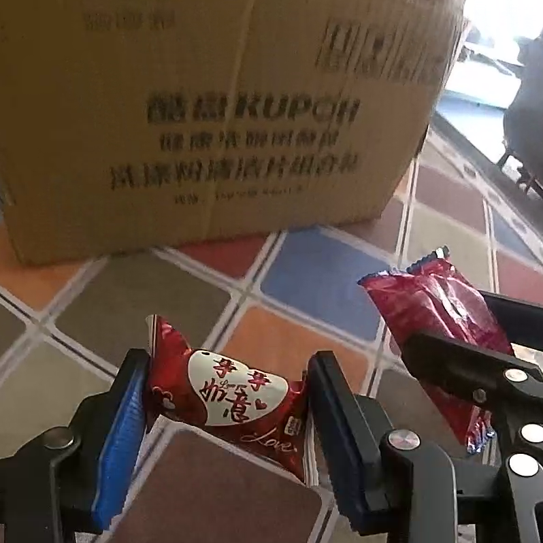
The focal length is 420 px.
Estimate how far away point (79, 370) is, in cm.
17.2
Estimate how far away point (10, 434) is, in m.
0.145
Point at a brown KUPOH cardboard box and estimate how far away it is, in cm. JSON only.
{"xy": [172, 91], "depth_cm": 15.5}
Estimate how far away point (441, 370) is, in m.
0.125
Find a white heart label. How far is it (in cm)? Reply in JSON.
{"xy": [236, 395], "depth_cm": 11.3}
